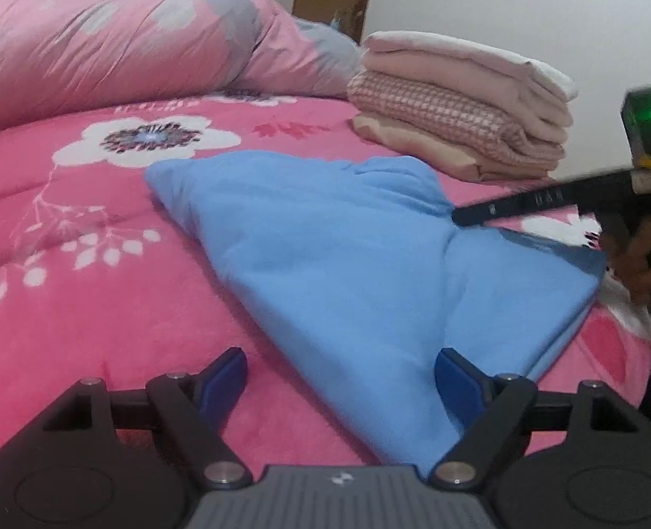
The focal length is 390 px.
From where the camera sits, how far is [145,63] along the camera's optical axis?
1.900 ft

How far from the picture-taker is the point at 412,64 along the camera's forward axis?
50.1cm

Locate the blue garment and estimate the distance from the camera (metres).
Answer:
[348, 265], 0.182 metres

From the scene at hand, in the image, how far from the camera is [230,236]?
183mm

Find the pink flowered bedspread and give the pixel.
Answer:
[49,275]

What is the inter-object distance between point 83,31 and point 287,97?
506 millimetres

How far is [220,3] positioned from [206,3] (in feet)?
0.117

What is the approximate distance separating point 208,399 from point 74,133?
51.3 centimetres

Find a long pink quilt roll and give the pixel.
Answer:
(117, 49)

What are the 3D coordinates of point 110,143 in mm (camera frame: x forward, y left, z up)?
(424, 272, 151)

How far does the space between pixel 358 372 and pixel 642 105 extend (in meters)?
0.236

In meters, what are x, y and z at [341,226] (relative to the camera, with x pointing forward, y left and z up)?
(0.204, -0.008, 0.020)

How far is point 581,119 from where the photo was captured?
1.064 m

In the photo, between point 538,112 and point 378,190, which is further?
point 538,112

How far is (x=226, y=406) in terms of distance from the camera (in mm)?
121

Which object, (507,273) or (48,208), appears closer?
(507,273)

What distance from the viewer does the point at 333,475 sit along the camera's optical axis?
6.0cm

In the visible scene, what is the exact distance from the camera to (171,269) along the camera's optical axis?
0.666 ft

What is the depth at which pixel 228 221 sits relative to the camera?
0.189m

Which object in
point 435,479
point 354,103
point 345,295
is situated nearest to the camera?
point 435,479
